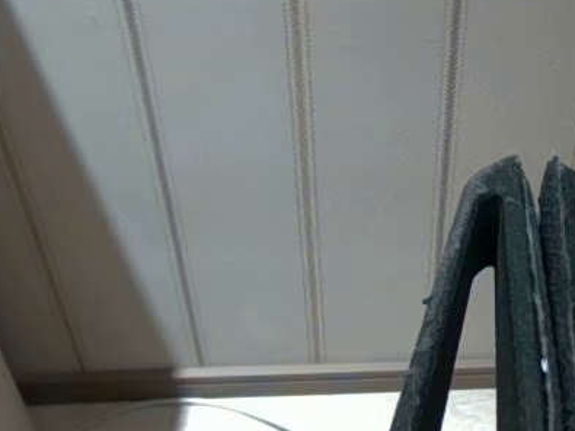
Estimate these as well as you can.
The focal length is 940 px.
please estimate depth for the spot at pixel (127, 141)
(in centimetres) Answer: Approximately 78.3 centimetres.
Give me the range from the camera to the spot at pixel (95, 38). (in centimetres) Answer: Approximately 71.6 centimetres.
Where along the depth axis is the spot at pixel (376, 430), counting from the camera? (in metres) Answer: Approximately 0.935 metres.
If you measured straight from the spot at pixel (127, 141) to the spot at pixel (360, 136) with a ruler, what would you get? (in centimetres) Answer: Approximately 18.6 centimetres.
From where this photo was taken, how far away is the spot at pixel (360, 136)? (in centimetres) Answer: Approximately 74.9 centimetres.
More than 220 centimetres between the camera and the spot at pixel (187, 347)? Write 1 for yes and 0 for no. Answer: 0
